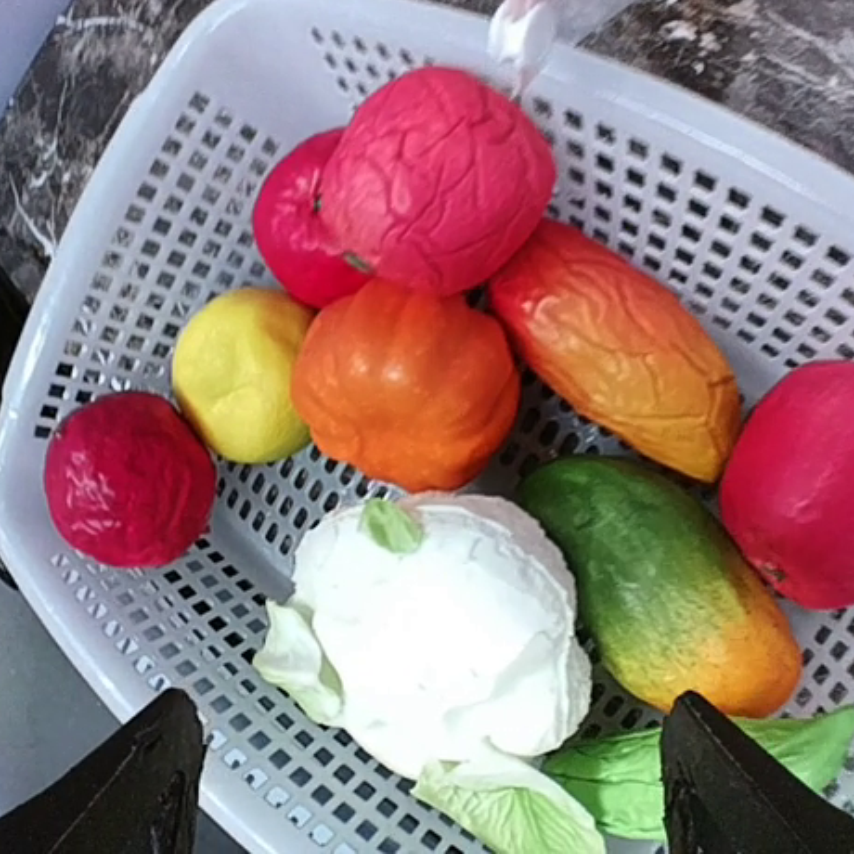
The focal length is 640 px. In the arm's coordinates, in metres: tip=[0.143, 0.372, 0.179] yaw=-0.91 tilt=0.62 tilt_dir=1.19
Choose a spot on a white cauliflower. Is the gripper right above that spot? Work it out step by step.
White cauliflower: pixel (448, 641)
Spot straight below the gripper: (529, 621)
Offset right in the image ~ -0.023 m
Offset up in the image ~ -0.006 m
Image right, in the arm's axes = (cos(yaw), sin(yaw)) = (cos(-0.91), sin(-0.91)) = (0.614, -0.790)
Image up, in the arm's axes = (-sin(yaw), cos(yaw)) = (0.790, 0.614)
Move = offset right * image right + offset up * image up = -0.023 * (0.614, -0.790) + (-0.006) * (0.790, 0.614) = (-0.019, 0.014) m
Goal = tip + move = (0.143, 0.372) + (-0.019, 0.014) = (0.124, 0.386) m
Length of the move = sqrt((-0.019)**2 + 0.014**2) = 0.024 m
Lined up (within 0.02 m)? 0.024 >= 0.02, so no
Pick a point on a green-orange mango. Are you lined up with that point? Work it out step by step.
Green-orange mango: pixel (661, 585)
Spot straight below the gripper: (529, 621)
Offset right in the image ~ 0.036 m
Offset up in the image ~ 0.006 m
Image right, in the arm's axes = (cos(yaw), sin(yaw)) = (cos(-0.91), sin(-0.91)) = (0.614, -0.790)
Image up, in the arm's axes = (-sin(yaw), cos(yaw)) = (0.790, 0.614)
Move = offset right * image right + offset up * image up = 0.036 * (0.614, -0.790) + 0.006 * (0.790, 0.614) = (0.027, -0.025) m
Goal = tip + move = (0.143, 0.372) + (0.027, -0.025) = (0.170, 0.347) m
Length of the move = sqrt(0.027**2 + (-0.025)**2) = 0.037 m
Lined up (within 0.02 m)? 0.037 >= 0.02, so no
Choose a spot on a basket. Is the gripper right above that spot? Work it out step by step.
Basket: pixel (132, 205)
Spot straight below the gripper: (529, 621)
Offset right in the image ~ -0.151 m
Offset up in the image ~ 0.144 m
Image right, in the arm's axes = (cos(yaw), sin(yaw)) = (cos(-0.91), sin(-0.91)) = (0.614, -0.790)
Image up, in the arm's axes = (-sin(yaw), cos(yaw)) = (0.790, 0.614)
Move = offset right * image right + offset up * image up = -0.151 * (0.614, -0.790) + 0.144 * (0.790, 0.614) = (0.021, 0.208) m
Goal = tip + move = (0.143, 0.372) + (0.021, 0.208) = (0.164, 0.580) m
Length of the move = sqrt(0.021**2 + 0.208**2) = 0.209 m
Lined up (within 0.02 m)? 0.209 >= 0.02, so no
